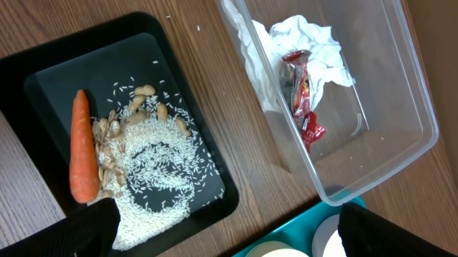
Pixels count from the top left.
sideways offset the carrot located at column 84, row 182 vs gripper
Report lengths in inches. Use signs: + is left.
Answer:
6.7
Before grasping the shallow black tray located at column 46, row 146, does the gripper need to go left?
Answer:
Yes.
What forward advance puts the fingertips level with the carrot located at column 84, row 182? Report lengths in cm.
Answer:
14.3
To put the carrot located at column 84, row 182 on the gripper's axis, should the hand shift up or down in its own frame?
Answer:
down
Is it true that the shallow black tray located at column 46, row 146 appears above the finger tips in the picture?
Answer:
Yes.
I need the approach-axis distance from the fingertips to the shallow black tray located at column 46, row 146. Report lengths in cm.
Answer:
16.6
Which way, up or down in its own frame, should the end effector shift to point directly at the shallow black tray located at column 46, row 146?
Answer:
down
